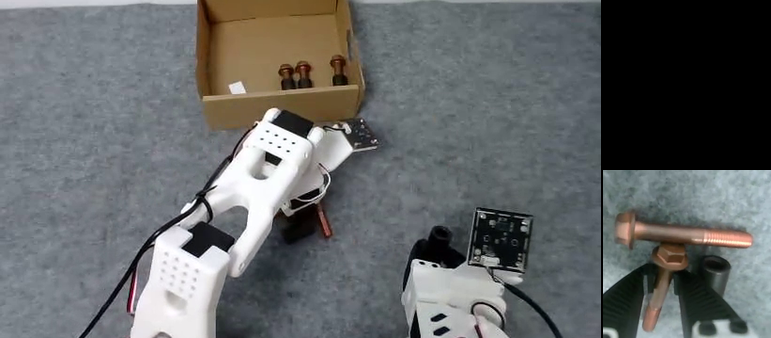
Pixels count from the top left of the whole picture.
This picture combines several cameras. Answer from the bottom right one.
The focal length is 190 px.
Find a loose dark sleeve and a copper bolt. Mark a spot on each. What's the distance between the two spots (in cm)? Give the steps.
Loose dark sleeve: at (715, 273), depth ≈ 10.1 cm
Copper bolt: at (669, 256), depth ≈ 9.4 cm
Gap across the image ≈ 2.6 cm
Depth gap = 10.1 - 9.4 = 0.7 cm
Total distance = √(gap across the image² + depth gap²) = √(2.6² + 0.7²) = 2.7 cm
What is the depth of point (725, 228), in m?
0.11
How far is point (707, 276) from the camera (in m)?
0.10
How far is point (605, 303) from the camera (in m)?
0.09
